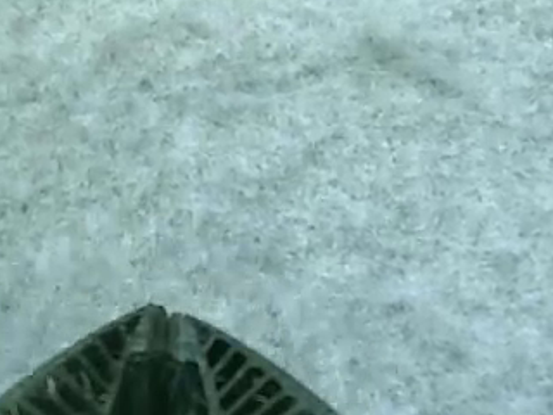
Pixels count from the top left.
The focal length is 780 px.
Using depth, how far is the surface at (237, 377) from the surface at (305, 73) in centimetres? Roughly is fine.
9
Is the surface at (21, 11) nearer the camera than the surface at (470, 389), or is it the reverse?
surface at (470, 389)
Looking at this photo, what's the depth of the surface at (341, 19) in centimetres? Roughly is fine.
19
